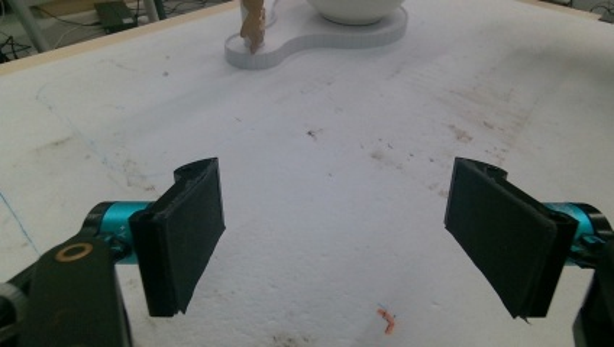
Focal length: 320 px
### What's the additional depth of the spot at pixel (107, 135) compared with the spot at pixel (327, 300)?
(1) 142 millimeters
(2) 76 millimeters
(3) 267 millimeters
(4) 501 millimeters
2

### Tell me the distance from the viewpoint to the small orange scrap at (388, 318).
(1) 274 millimeters
(2) 143 millimeters
2

### How much distance lies between the spot at pixel (25, 236) and the small orange scrap at (388, 318), point to point?
(1) 189 millimeters
(2) 95 millimeters
1

### The spot at pixel (216, 153) further away than the spot at pixel (25, 236)?
(1) Yes
(2) No
1

### What's the length of the vector from the spot at pixel (503, 188) to the spot at pixel (422, 138)?
(1) 166 millimeters
(2) 93 millimeters
(3) 29 millimeters
(4) 52 millimeters
1

### What depth would a depth sensor at the camera report for the spot at pixel (422, 138)?
(1) 516 millimeters
(2) 239 millimeters
2

### Which is farther out, the spot at pixel (267, 195) or the spot at pixel (503, 188)?
(1) the spot at pixel (267, 195)
(2) the spot at pixel (503, 188)
1

